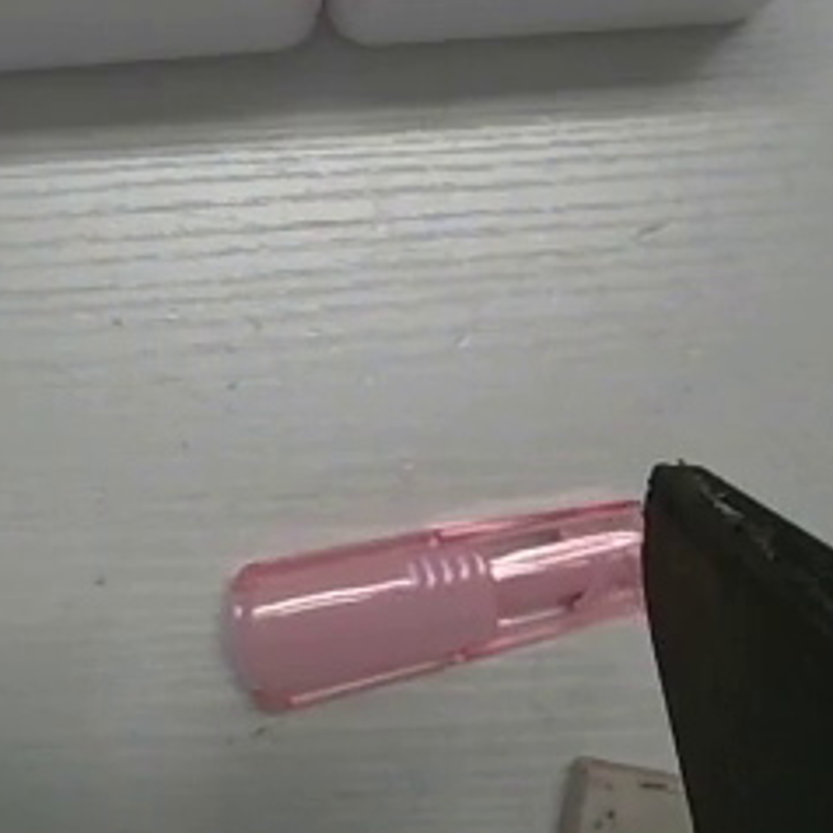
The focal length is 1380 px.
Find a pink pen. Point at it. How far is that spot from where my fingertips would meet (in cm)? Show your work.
Where the fingertips would meet: pixel (256, 493), depth ≈ 14.9 cm
Pink pen: pixel (344, 621), depth ≈ 26.1 cm
Ahead = object depth − fingertip depth = 26.1 − 14.9 = 11.2 cm
Right of the fingertips ≈ 1.3 cm
Down from the fingertips ≈ 3.7 cm
Distance = √(ahead² + right² + down²) = √(11.2² + 1.3² + 3.7²) = 11.9 cm
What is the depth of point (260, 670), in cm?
25.9
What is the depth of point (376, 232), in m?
0.271
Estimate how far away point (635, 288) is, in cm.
27.4
